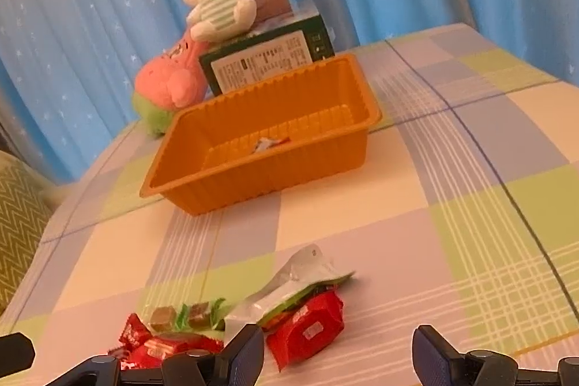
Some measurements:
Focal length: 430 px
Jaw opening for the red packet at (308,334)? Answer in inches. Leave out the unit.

1.3

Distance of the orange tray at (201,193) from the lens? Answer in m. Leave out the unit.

0.457

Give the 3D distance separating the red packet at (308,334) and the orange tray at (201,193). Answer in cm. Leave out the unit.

24.3

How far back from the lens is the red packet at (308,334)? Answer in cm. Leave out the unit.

28.4

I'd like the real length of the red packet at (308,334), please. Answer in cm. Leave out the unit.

6.1

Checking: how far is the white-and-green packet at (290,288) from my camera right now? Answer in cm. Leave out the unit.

32.5

